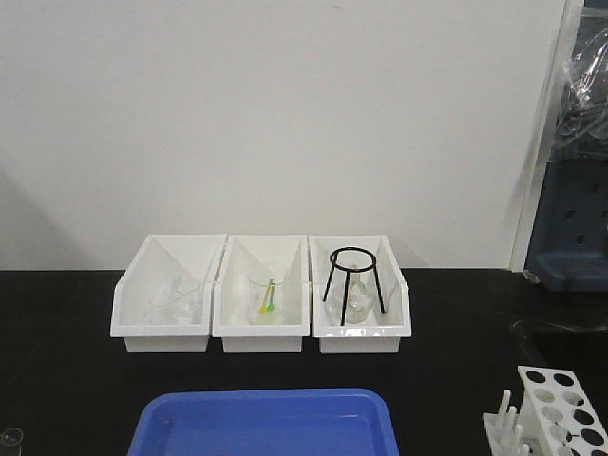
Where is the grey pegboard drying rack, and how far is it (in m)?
(568, 251), 0.977 m
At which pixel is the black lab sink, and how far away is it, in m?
(528, 346), 0.800 m
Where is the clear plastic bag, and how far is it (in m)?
(581, 127), 0.814 m
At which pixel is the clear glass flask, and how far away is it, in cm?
(357, 293), 85.1 cm
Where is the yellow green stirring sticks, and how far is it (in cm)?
(268, 305), 85.6 cm
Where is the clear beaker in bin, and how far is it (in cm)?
(266, 303), 86.1 cm
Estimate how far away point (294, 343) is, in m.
0.77
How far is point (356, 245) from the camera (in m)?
0.92
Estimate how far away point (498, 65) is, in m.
0.86
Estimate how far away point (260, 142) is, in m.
0.91
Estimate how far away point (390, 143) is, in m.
0.91
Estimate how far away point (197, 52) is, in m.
0.85
